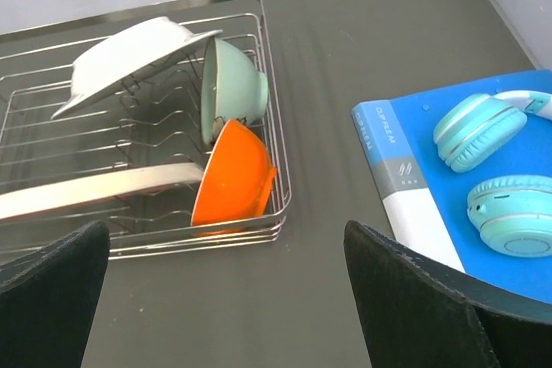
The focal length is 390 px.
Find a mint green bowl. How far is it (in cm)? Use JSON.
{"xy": [234, 90], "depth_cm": 38.3}
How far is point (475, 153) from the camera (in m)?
0.37
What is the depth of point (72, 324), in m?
0.12
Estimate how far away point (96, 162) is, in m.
0.52
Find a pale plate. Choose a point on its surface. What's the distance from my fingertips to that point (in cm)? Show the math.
Where the fingertips would meet: pixel (226, 229), depth ≈ 14.9 cm
Pale plate: pixel (46, 198), depth ≈ 33.0 cm
Ahead = object depth − fingertip depth = 33.0 − 14.9 = 18.1 cm
Right of the fingertips ≈ -15.7 cm
Down from the fingertips ≈ -0.1 cm
Straight-line distance = √(ahead² + right² + down²) = √(18.1² + (-15.7)² + (-0.1)²) = 24.0 cm
